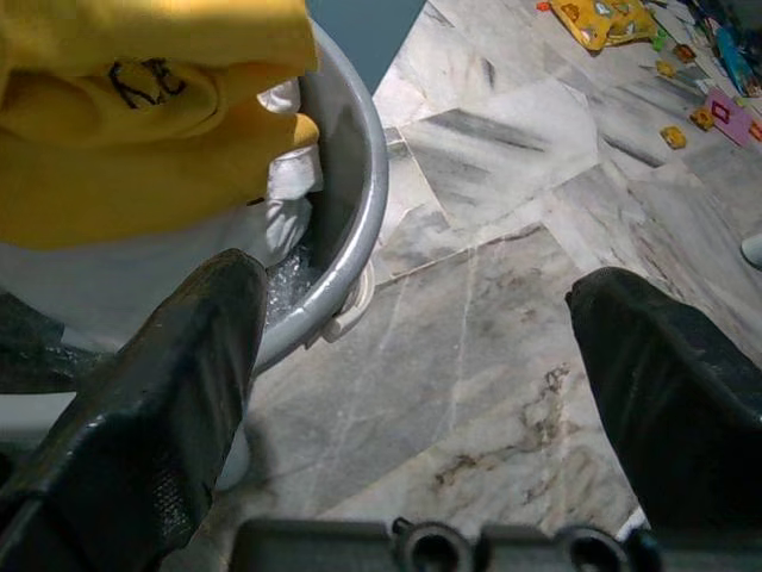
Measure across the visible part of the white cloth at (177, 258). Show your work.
Physical size: about 18.4 cm
Edges: (30, 305), (309, 218)
Apparent size = sqrt((309 - 30)^2 + (305 - 218)^2) = 292 px
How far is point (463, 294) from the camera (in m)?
0.980
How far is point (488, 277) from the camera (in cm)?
101.6
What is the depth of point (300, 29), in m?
0.208
